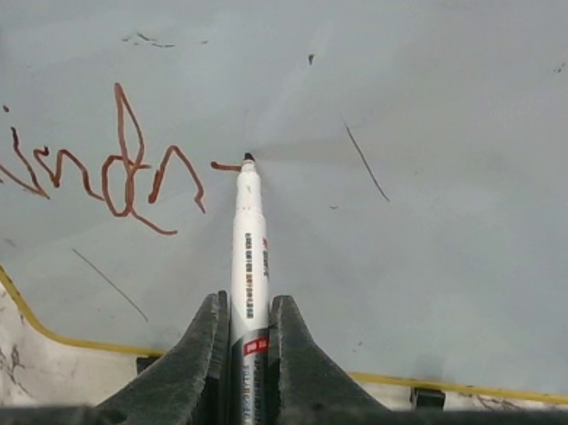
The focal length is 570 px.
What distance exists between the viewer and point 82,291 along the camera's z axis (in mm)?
272

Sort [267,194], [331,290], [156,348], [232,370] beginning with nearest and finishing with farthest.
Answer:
[232,370]
[267,194]
[331,290]
[156,348]

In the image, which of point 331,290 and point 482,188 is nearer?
point 482,188

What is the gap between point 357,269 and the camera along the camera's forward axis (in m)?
0.221

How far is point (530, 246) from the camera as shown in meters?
0.192

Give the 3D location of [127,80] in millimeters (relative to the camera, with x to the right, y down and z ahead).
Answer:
(-50, -42, 182)

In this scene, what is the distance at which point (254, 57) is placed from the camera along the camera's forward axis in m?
0.167

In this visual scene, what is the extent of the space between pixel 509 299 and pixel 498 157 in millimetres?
66

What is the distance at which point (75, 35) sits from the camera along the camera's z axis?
17.3 centimetres

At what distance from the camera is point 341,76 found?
166 mm

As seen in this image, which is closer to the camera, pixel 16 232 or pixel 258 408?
pixel 258 408

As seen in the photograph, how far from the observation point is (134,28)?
0.168 m

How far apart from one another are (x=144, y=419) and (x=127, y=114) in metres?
0.137

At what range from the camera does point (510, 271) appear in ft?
0.664

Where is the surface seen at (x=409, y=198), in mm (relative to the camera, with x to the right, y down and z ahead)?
(42, -5, 191)

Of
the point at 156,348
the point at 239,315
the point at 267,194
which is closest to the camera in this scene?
the point at 239,315

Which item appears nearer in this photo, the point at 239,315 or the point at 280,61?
the point at 239,315

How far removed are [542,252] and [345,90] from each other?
8.8 centimetres

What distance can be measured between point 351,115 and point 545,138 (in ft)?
0.183

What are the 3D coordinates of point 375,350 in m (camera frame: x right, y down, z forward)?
(0.041, 0.062, 0.254)

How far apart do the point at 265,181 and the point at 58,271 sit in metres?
0.124

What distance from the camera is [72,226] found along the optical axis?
9.40 inches

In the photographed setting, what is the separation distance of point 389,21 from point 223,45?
0.047 m
